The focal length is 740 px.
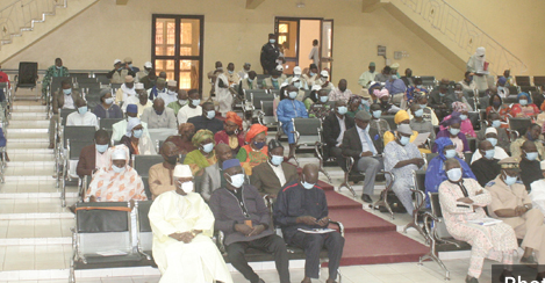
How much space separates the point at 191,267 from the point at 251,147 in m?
3.51

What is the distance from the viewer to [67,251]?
8.40m

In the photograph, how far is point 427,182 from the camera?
29.6ft

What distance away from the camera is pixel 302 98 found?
13855mm

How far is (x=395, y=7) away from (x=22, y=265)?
50.8 feet

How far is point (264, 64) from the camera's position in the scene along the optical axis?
19.3 metres

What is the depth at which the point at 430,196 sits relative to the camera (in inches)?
333

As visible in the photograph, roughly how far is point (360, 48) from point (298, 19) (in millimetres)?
2084

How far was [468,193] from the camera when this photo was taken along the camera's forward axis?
8.34 metres

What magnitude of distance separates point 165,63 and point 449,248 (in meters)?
14.4

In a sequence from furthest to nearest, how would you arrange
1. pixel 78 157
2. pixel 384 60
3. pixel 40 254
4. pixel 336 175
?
1. pixel 384 60
2. pixel 336 175
3. pixel 78 157
4. pixel 40 254

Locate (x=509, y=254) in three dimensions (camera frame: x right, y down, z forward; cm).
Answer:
(252, 121, 795)

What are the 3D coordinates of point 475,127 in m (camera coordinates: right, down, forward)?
(3.99, -0.28, 14.78)

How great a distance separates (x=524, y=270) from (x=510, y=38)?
15960 mm

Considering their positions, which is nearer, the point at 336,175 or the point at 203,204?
the point at 203,204

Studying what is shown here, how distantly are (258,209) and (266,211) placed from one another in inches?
3.6

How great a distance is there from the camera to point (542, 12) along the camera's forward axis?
76.7 ft

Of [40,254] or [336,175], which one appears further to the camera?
[336,175]

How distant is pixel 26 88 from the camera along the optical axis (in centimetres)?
1908

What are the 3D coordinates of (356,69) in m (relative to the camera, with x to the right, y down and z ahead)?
(2.51, -2.17, 22.50)

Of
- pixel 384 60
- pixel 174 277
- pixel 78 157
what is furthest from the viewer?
pixel 384 60

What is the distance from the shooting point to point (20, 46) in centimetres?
1783

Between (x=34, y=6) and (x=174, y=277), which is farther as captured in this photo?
(x=34, y=6)
